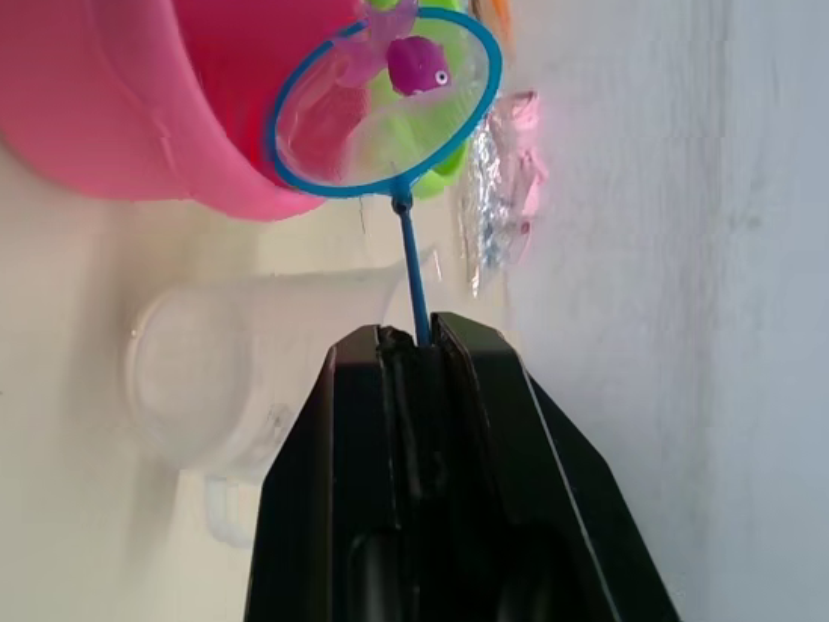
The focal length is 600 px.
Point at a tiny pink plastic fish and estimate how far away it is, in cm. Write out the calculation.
Location: (412, 58)
Opposite edges: (344, 68), (426, 38)
Span in pixels = √((426 - 344)² + (68 - 38)²) = 87 px
True span ≈ 2.4 cm
Depth = focal length · true span / span in pixels = 600 · 2.4 / 87 = 16.6 cm
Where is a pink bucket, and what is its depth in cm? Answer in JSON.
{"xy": [127, 65], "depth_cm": 12.9}
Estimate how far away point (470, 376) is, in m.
0.070
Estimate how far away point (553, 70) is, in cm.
63.1
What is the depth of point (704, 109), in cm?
58.7
